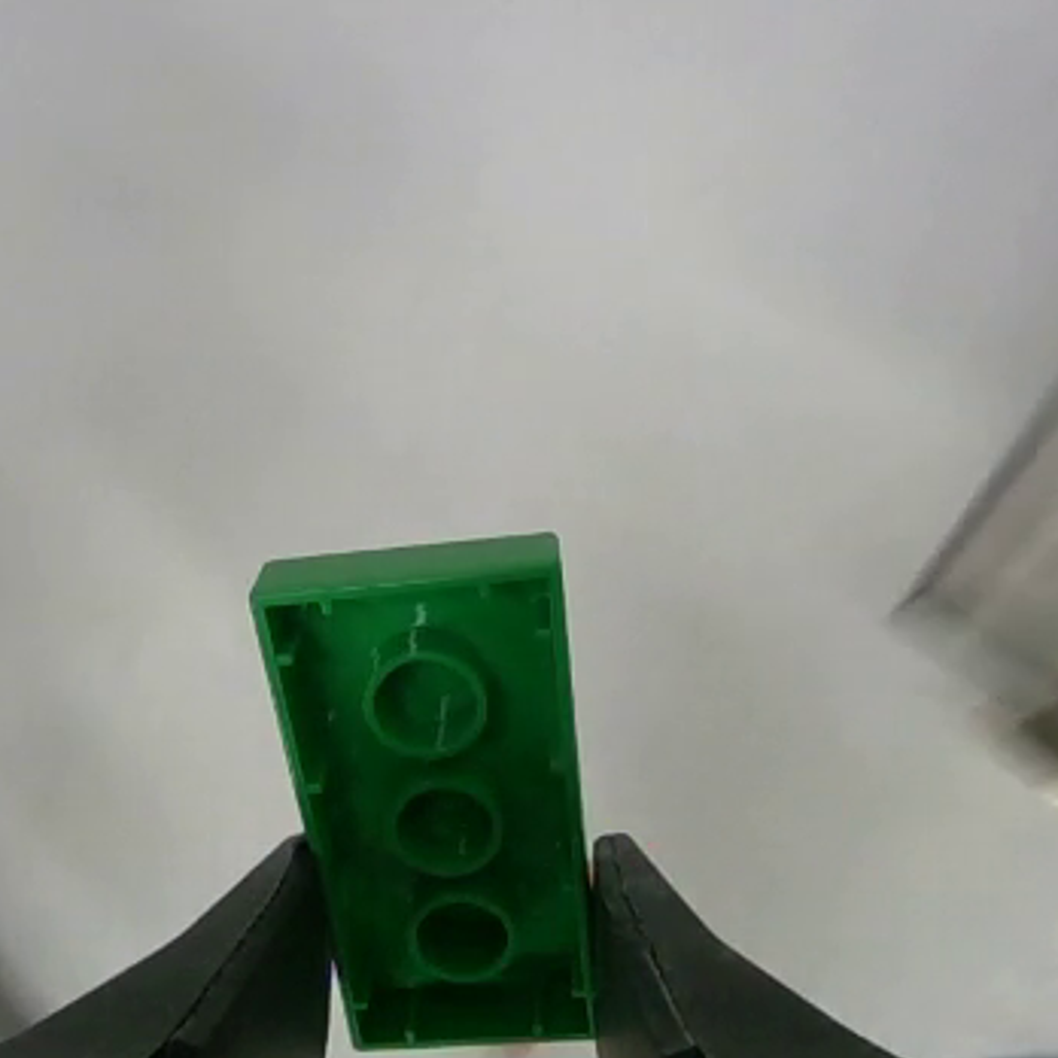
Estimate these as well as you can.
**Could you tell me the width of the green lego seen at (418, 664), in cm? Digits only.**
3.1

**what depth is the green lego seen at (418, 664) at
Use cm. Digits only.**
13.1

